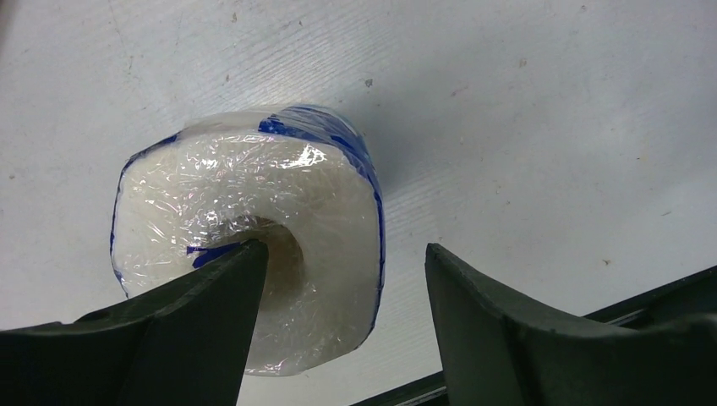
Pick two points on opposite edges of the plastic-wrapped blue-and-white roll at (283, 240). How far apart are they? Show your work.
Physical size ≈ 10.2 cm
Opposite edges: (112, 258), (383, 231)
Size in the image = √((383 - 112)² + (258 - 231)²) = 272 px
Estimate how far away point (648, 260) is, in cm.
26.2
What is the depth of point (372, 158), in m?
0.24
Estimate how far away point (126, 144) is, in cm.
23.2
